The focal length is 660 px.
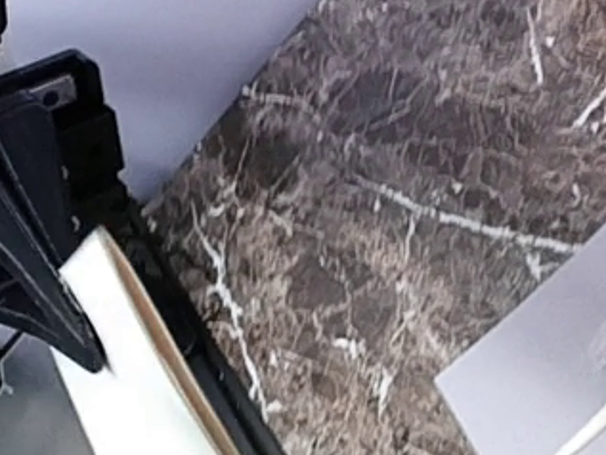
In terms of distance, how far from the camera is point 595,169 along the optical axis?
0.40m

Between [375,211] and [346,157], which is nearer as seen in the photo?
[375,211]

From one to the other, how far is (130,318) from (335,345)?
13.18 inches

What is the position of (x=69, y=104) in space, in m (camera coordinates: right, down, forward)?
(-0.080, -0.043, 0.214)

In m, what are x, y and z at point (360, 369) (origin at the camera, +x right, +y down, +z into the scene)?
(0.040, 0.096, 0.441)

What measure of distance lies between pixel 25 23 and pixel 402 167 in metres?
0.44

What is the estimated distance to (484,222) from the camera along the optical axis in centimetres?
43.6

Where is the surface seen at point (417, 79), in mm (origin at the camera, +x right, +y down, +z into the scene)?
(102, -127, 558)

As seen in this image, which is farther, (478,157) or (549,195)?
(478,157)

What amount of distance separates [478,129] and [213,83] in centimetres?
39.6

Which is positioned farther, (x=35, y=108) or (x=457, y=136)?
(x=457, y=136)

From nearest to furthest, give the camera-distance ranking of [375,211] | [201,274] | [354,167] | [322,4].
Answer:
1. [375,211]
2. [354,167]
3. [201,274]
4. [322,4]

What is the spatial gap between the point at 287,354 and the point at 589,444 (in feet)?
0.79

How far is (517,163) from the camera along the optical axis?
0.44 m

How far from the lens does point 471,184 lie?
462 mm

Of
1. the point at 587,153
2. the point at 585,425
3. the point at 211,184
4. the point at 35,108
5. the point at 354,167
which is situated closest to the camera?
the point at 35,108

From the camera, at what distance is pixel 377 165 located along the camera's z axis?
1.760 ft

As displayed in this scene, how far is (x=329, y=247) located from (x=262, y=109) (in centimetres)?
23.8

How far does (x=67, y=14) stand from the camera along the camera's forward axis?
0.67 meters

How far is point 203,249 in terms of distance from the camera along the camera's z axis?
2.085ft

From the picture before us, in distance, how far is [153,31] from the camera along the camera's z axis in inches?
28.29

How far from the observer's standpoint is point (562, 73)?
1.481ft

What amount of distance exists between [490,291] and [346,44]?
0.35 metres
